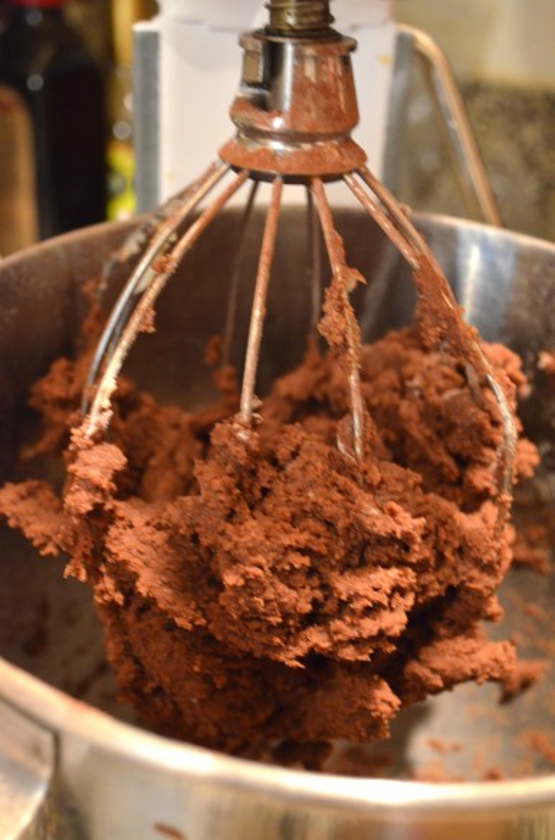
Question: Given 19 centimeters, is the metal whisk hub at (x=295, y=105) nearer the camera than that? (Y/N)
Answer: N

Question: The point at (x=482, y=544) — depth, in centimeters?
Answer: 37.7 centimeters

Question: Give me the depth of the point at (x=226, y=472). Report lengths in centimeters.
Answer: 35.9 centimeters

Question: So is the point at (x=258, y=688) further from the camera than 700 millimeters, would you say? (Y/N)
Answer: N

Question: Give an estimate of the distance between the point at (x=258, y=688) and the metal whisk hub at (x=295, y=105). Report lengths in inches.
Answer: 6.0 inches

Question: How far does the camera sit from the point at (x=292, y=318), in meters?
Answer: 0.481 meters

